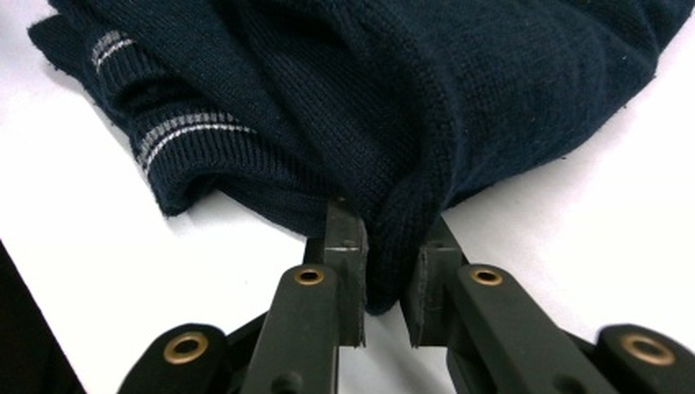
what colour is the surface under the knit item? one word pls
White

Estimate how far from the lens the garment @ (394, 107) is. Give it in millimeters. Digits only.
84

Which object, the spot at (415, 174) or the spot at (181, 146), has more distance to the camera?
spot at (181, 146)

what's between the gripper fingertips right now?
A fold of dark navy knit fabric is between the fingertips.

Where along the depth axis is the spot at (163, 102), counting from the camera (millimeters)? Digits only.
121

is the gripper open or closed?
It's mostly closed, with the jaws pinched on some fabric.

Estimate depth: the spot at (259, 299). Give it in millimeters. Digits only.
142

